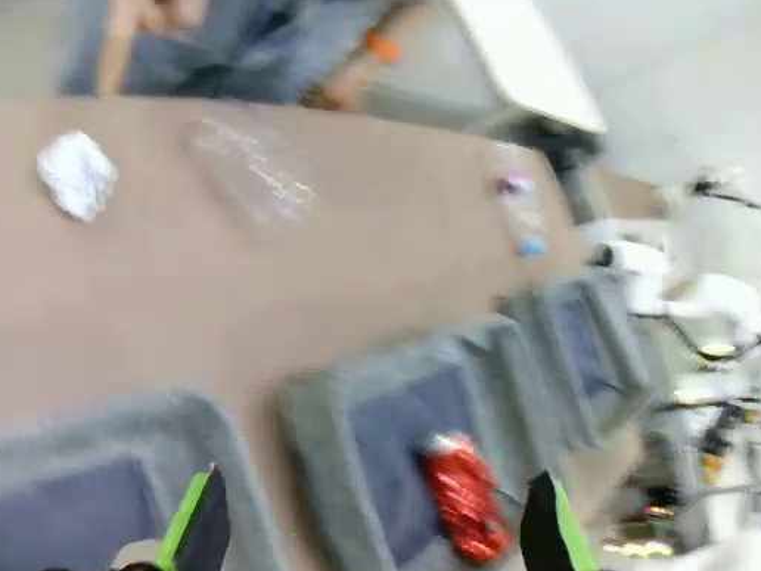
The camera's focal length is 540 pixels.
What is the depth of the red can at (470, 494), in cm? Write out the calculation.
Physical size ~ 6.1 cm
Endpoints: (438, 506), (496, 485)
Size in pixels = sqrt((496 - 438)**2 + (506 - 485)**2) = 62 px
Depth = focal length * physical size / size in pixels = 540 * 6.1 / 62 = 53.1 cm
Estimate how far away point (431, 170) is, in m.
0.665
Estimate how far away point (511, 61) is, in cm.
104.9
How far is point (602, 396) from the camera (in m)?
0.810
